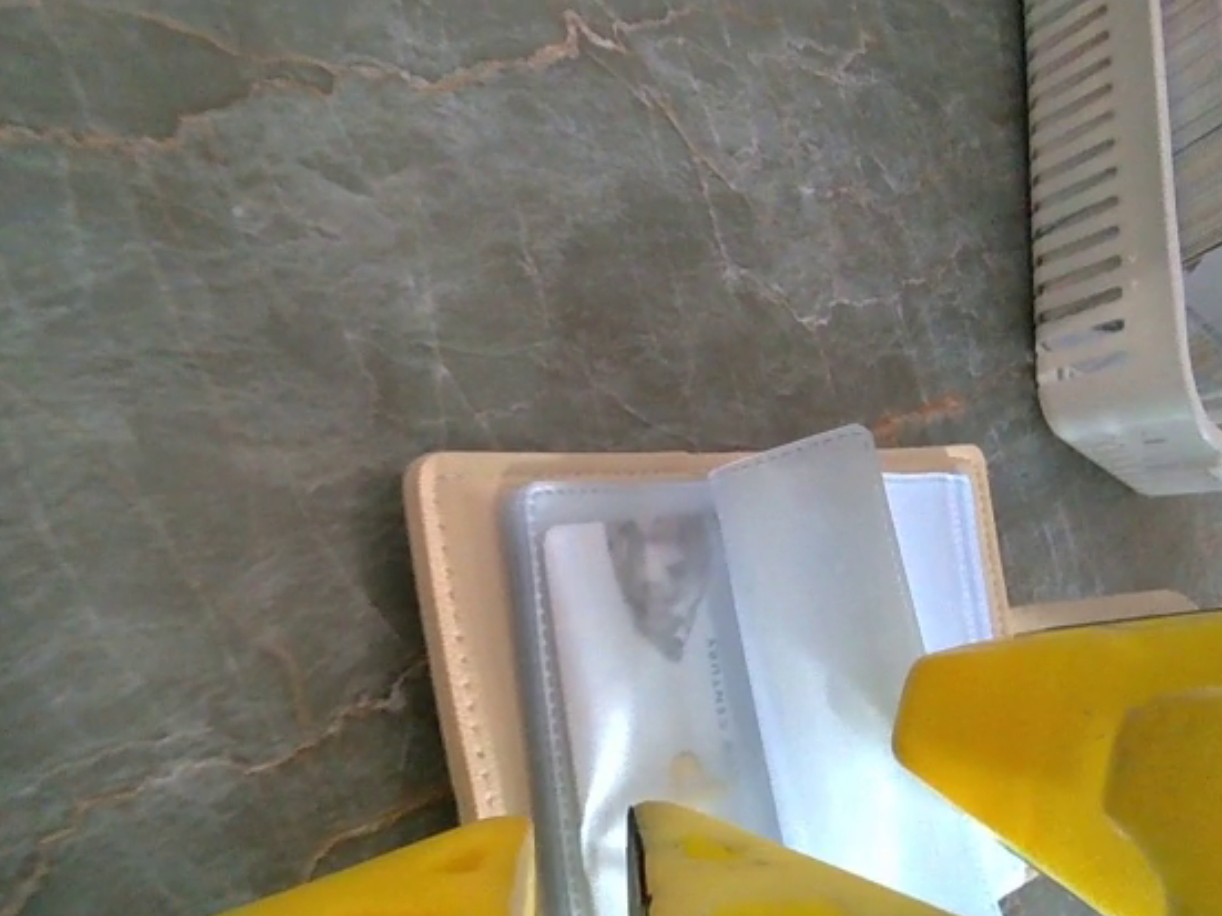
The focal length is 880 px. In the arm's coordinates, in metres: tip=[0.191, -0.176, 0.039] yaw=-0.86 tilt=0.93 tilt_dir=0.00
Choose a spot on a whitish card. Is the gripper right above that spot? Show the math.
Whitish card: pixel (637, 662)
Going straight down, the gripper lands at: (432, 825)
Gap right in the picture ≈ 0.026 m
Gap up in the picture ≈ 0.021 m
Picture right, in the arm's axes = (cos(yaw), sin(yaw)) = (cos(-0.86), sin(-0.86)) = (0.652, -0.758)
Picture up, in the arm's axes = (-sin(yaw), cos(yaw)) = (0.758, 0.652)
Move = gap right × picture right + gap up × picture up = 0.026 × (0.652, -0.758) + 0.021 × (0.758, 0.652) = (0.033, -0.006) m
Target = tip + move = (0.191, -0.176) + (0.033, -0.006) = (0.224, -0.182) m
Distance to move = √(0.033² + (-0.006)²) = 0.034 m
Lined up (within 0.02 m)? 0.034 ≥ 0.02, so no
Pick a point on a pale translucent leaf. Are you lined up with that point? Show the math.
Pale translucent leaf: pixel (815, 617)
Going straight down, the gripper lands at: (432, 825)
Gap right in the picture ≈ 0.043 m
Gap up in the picture ≈ 0.027 m
Picture right, in the arm's axes = (cos(yaw), sin(yaw)) = (cos(-0.86), sin(-0.86)) = (0.652, -0.758)
Picture up, in the arm's axes = (-sin(yaw), cos(yaw)) = (0.758, 0.652)
Move = gap right × picture right + gap up × picture up = 0.043 × (0.652, -0.758) + 0.027 × (0.758, 0.652) = (0.049, -0.015) m
Target = tip + move = (0.191, -0.176) + (0.049, -0.015) = (0.240, -0.191) m
Distance to move = √(0.049² + (-0.015)²) = 0.051 m
Lined up (within 0.02 m)? 0.051 ≥ 0.02, so no
